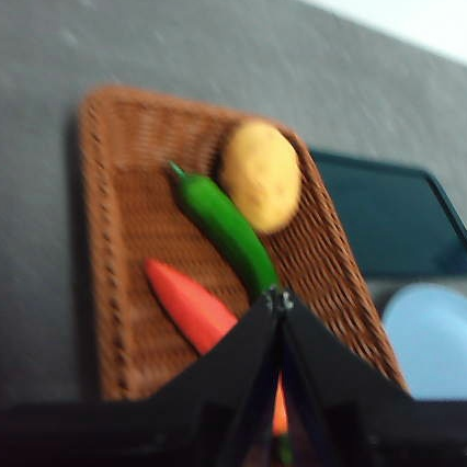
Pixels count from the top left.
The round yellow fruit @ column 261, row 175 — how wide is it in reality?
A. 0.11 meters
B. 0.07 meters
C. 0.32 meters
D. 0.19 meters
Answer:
B
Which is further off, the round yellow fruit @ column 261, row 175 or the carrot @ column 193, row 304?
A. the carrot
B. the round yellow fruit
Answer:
B
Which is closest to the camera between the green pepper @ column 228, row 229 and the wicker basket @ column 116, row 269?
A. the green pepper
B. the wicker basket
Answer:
B
